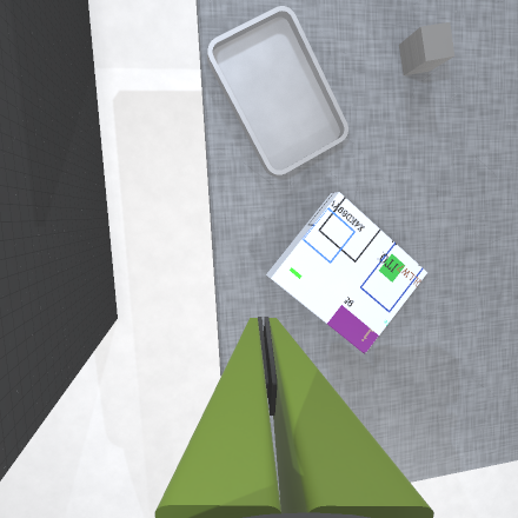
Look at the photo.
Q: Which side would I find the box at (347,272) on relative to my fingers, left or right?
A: Going by the photo, right.
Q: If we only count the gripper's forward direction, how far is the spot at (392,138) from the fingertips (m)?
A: Something like 0.237 metres.
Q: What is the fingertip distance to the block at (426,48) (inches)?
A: About 12.4 inches from the block at (426,48).
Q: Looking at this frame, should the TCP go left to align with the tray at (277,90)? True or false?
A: false
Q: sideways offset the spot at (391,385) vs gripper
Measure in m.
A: 0.159 metres right to line up with the spot at (391,385).
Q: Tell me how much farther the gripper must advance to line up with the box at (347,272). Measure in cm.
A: 16.5 centimetres in the pointing direction.
